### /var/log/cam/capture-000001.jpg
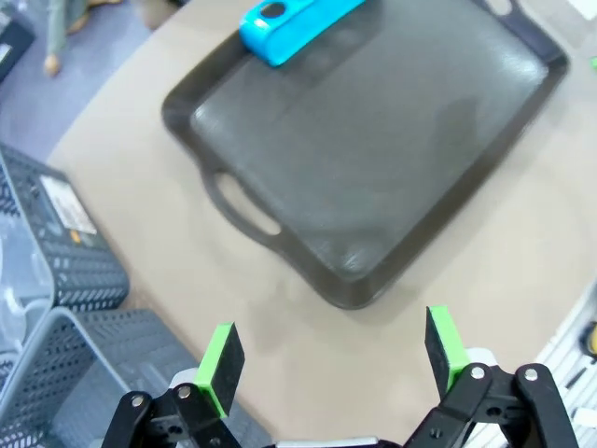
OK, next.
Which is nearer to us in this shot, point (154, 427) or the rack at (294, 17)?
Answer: point (154, 427)
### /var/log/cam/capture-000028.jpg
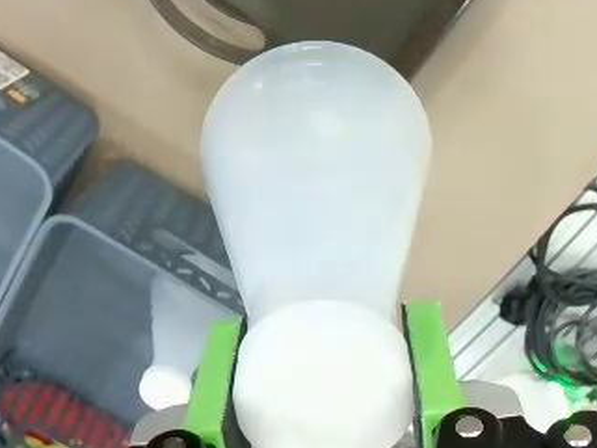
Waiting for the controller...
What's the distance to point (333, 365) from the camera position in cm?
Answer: 12.6 cm
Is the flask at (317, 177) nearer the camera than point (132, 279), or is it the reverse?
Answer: the flask at (317, 177)
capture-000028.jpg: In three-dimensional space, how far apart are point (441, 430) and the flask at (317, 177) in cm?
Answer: 8.1 cm
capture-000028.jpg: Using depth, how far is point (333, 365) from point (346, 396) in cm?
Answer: 0.7 cm
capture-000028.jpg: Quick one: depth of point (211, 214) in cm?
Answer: 56.5 cm
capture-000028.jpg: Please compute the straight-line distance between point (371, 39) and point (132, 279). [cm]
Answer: 30.9 cm
